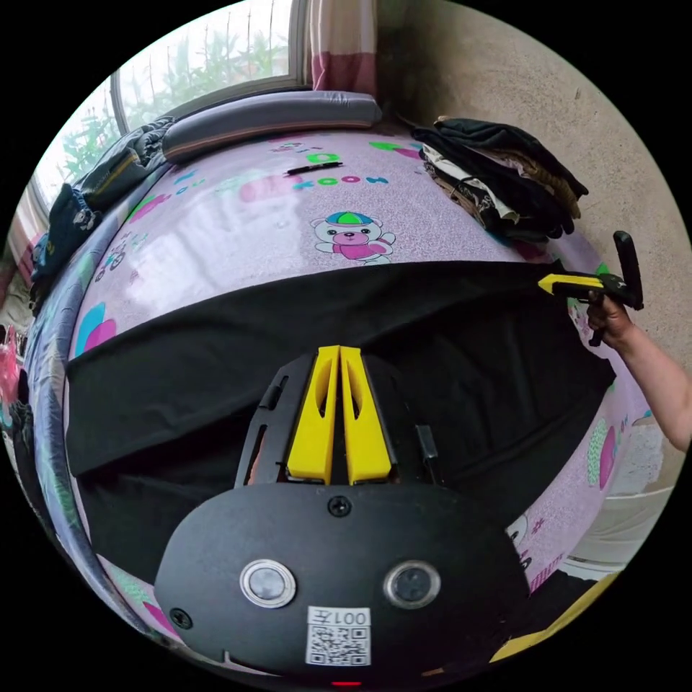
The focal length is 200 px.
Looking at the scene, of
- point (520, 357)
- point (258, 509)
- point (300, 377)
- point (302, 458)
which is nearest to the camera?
point (258, 509)

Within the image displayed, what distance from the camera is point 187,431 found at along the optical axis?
0.556ft

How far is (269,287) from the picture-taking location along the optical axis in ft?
0.782

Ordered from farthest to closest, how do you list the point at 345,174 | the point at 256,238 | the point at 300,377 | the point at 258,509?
the point at 345,174
the point at 256,238
the point at 300,377
the point at 258,509

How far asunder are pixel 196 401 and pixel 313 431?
0.198m

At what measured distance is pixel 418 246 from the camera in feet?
0.947

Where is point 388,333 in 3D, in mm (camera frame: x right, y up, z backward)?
(45, 19, -221)

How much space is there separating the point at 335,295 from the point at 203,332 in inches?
6.82

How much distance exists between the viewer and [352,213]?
0.310 meters

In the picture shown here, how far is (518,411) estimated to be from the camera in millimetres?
197

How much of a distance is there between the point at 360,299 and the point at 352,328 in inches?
1.56

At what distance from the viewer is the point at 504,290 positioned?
26.9 cm

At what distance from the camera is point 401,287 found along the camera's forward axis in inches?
9.60

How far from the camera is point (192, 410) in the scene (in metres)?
0.185

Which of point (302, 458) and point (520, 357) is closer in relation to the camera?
point (302, 458)

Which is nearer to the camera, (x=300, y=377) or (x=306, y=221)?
(x=300, y=377)

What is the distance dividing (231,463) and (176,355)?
0.494 feet

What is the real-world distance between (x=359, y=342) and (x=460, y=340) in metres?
0.127

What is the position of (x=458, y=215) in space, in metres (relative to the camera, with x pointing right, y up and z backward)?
(0.241, 0.293, -0.347)

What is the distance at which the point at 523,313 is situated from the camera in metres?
0.257

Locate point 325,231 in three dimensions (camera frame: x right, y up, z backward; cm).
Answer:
(-3.6, 18.7, -28.6)

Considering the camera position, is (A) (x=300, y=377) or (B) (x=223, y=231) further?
(B) (x=223, y=231)

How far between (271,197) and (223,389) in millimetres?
375
